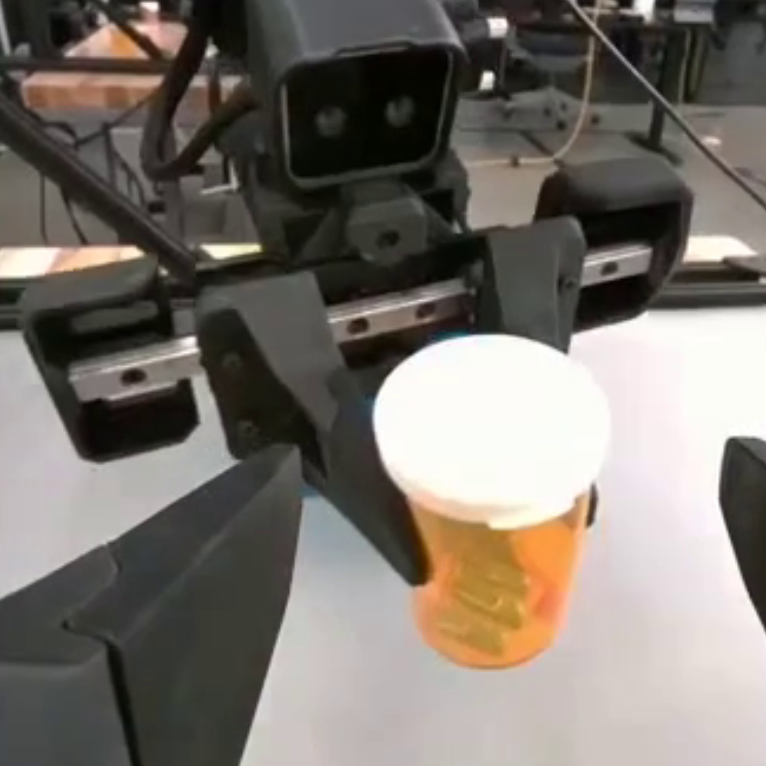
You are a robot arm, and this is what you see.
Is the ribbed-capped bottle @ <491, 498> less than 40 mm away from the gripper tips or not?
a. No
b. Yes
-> b.
